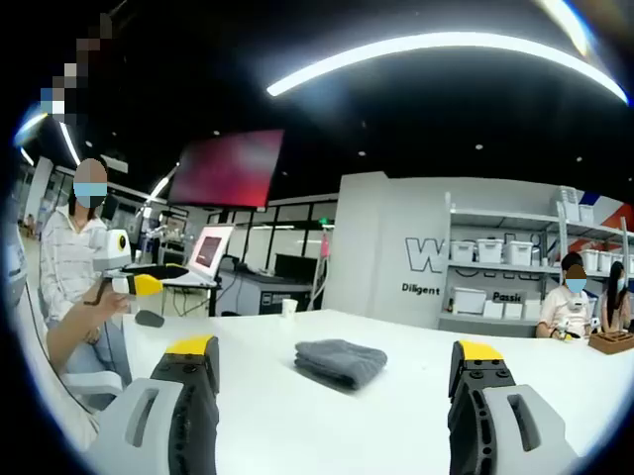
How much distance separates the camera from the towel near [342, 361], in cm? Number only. 41.0
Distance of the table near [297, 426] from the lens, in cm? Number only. 23.2
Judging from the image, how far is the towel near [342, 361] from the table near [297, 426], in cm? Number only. 19.5
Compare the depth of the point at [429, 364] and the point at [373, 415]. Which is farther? point at [429, 364]
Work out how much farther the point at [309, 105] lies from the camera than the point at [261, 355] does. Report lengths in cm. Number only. 170.9
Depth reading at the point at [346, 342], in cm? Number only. 55.5
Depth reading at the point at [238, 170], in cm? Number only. 73.8
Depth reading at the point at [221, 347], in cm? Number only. 45.2
